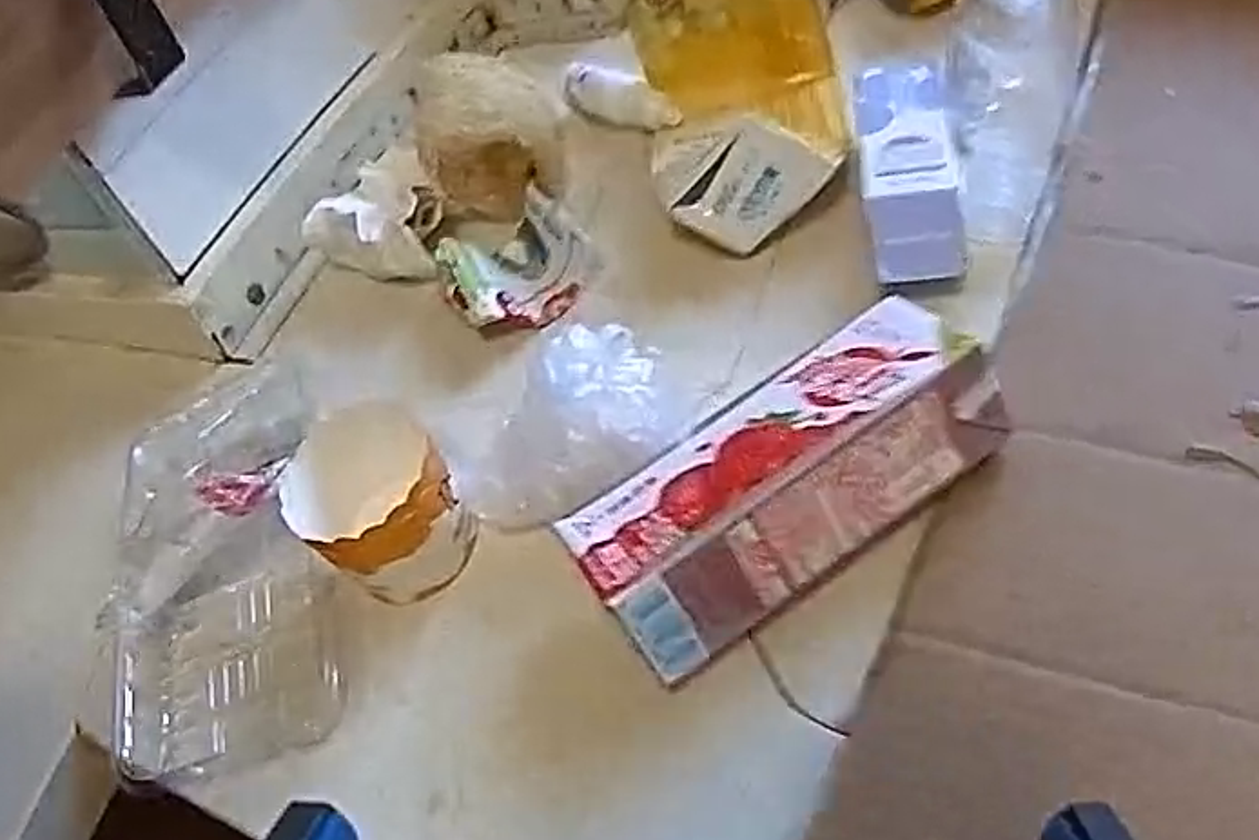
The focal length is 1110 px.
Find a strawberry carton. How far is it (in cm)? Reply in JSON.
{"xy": [858, 430], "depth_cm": 31.3}
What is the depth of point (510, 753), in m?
0.34
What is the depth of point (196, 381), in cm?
49.3
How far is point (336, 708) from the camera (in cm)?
36.8
